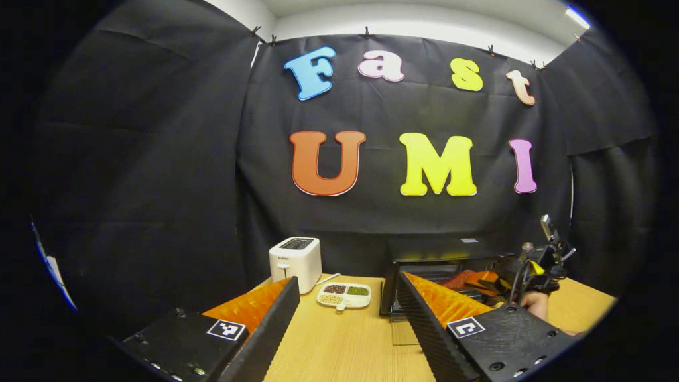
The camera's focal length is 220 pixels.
**Which is at a greater distance from the camera, the white toaster near (296, 262) or pixel (378, 75)?**
Pixel (378, 75).

**Which is nearer to the camera, would you say: pixel (180, 241) or pixel (518, 166)?**
Pixel (180, 241).

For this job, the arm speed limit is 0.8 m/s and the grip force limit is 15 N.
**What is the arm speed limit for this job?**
The arm speed limit is 0.8 m/s.

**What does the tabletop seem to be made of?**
The tabletop seems to be made of wood or a wood-like material.

**How far back from the lens is the oven near (440, 254)?**
Approximately 42.6 cm.

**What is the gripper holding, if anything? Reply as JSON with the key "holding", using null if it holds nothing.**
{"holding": null}

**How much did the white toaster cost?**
I can't tell what the toaster cost from this photo.

